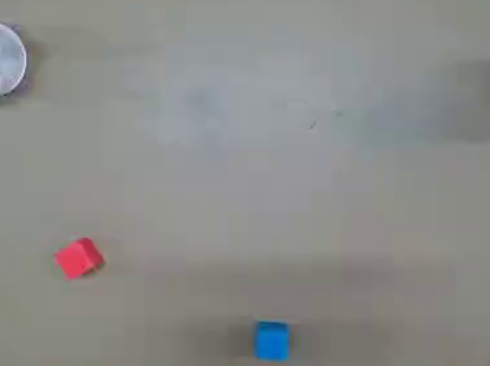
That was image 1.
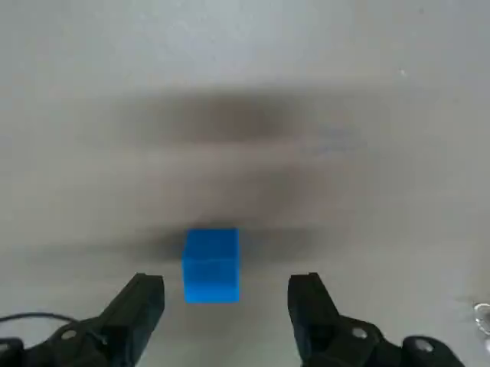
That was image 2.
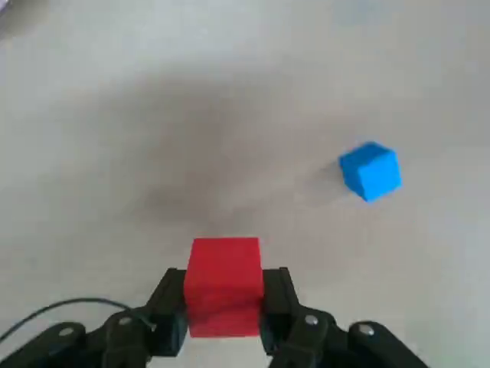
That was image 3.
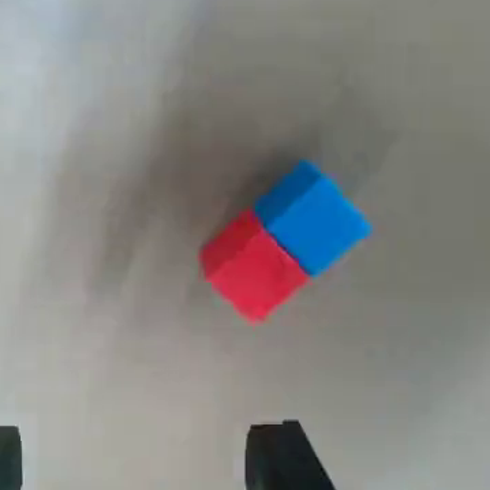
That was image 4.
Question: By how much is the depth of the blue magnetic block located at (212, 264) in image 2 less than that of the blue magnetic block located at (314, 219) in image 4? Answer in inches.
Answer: 2.1 inches

